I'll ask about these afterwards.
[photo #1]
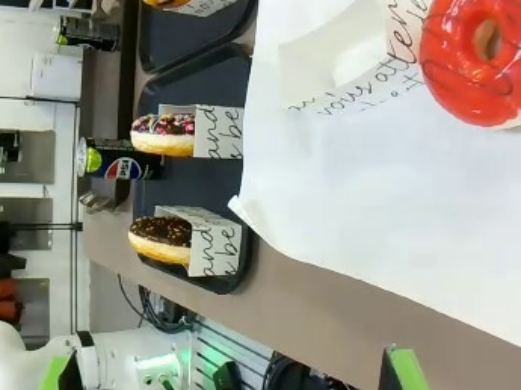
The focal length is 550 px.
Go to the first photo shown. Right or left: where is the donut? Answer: Right
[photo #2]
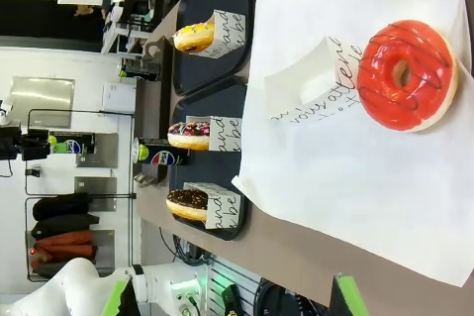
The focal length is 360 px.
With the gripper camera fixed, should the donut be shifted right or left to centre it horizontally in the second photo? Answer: Left
